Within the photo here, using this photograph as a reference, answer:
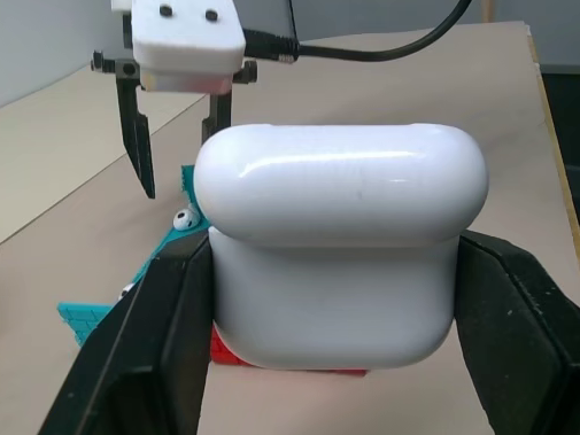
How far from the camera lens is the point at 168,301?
7.0 centimetres

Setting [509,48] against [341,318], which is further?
[509,48]

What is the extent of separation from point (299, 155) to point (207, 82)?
0.14 m

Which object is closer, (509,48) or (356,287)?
(356,287)

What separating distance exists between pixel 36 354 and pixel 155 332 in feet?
0.66

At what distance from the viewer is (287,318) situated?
8.8cm

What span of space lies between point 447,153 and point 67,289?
0.26 metres

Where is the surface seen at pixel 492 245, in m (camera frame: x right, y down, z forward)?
(0.037, 0.005, 0.084)

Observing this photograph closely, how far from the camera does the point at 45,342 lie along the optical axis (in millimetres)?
231

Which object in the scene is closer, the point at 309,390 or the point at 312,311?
the point at 312,311

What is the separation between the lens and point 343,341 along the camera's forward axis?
0.291 ft

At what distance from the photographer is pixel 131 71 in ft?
0.77

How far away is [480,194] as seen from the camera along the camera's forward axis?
0.245ft

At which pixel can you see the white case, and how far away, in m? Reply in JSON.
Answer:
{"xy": [339, 243], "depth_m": 0.078}

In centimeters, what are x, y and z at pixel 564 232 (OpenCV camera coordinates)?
(14.7, 0.8, 24.0)

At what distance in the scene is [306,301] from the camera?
0.09 m

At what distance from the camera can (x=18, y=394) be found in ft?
0.67

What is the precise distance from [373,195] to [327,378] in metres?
0.13
